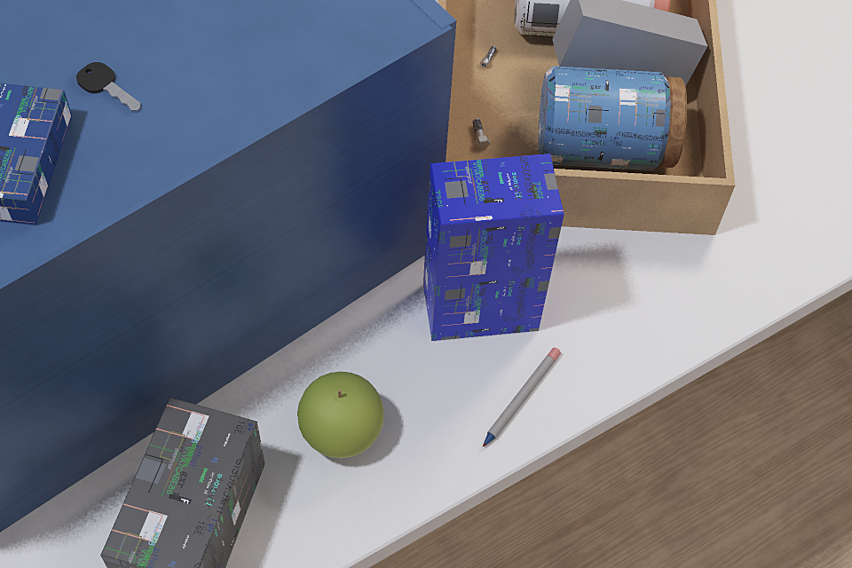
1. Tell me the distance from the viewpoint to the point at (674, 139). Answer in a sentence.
I'd say 111.2 centimeters.
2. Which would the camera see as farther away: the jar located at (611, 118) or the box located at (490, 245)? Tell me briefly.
Looks like the jar.
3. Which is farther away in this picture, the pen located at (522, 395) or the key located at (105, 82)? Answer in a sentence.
My answer is the pen.
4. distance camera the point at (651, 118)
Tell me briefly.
110.3 centimeters.
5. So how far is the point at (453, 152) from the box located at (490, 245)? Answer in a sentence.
That's roughly 23.9 centimeters.
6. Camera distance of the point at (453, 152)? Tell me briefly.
Depth: 117.7 centimeters.
